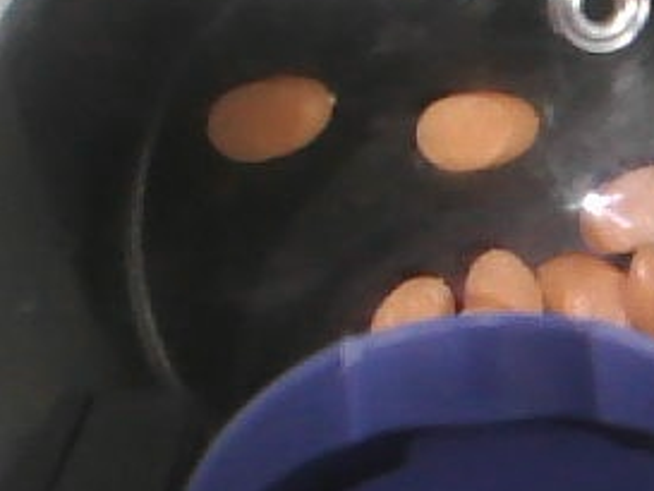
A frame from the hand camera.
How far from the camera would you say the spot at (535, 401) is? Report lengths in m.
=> 0.090
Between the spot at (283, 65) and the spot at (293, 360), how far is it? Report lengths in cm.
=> 6.2
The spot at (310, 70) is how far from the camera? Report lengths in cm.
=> 24.3
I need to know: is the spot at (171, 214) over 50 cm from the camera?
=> no
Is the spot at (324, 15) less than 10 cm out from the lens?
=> no
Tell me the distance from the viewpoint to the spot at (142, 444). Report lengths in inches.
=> 4.0
